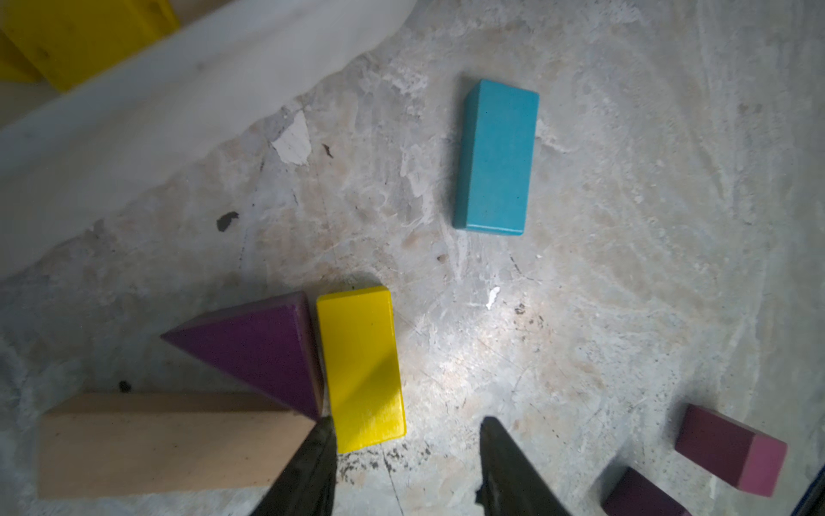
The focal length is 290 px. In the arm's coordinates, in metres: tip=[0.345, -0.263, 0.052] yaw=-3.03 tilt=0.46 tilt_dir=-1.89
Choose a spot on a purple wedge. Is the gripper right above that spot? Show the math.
Purple wedge: pixel (255, 353)
Spot straight below the gripper: (394, 386)
Gap right in the picture: about -0.049 m
Gap up in the picture: about 0.023 m
Picture right, in the arm's axes = (cos(yaw), sin(yaw)) = (cos(-3.03), sin(-3.03)) = (-0.994, -0.111)
Picture up, in the arm's axes = (-sin(yaw), cos(yaw)) = (0.111, -0.994)
Move = gap right * picture right + gap up * picture up = -0.049 * (-0.994, -0.111) + 0.023 * (0.111, -0.994) = (0.051, -0.017) m
Goal = tip + move = (0.345, -0.263) + (0.051, -0.017) = (0.396, -0.280) m
Distance to move = sqrt(0.051^2 + (-0.017)^2) = 0.054 m
Lined up (within 0.02 m)? 0.054 >= 0.02, so no
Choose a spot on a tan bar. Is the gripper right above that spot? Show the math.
Tan bar: pixel (170, 441)
Spot straight below the gripper: (394, 386)
Gap right in the picture: about -0.084 m
Gap up in the picture: about -0.011 m
Picture right, in the arm's axes = (cos(yaw), sin(yaw)) = (cos(-3.03), sin(-3.03)) = (-0.994, -0.111)
Picture up, in the arm's axes = (-sin(yaw), cos(yaw)) = (0.111, -0.994)
Move = gap right * picture right + gap up * picture up = -0.084 * (-0.994, -0.111) + (-0.011) * (0.111, -0.994) = (0.082, 0.020) m
Goal = tip + move = (0.345, -0.263) + (0.082, 0.020) = (0.427, -0.243) m
Distance to move = sqrt(0.082^2 + 0.020^2) = 0.084 m
Lined up (within 0.02 m)? 0.084 >= 0.02, so no
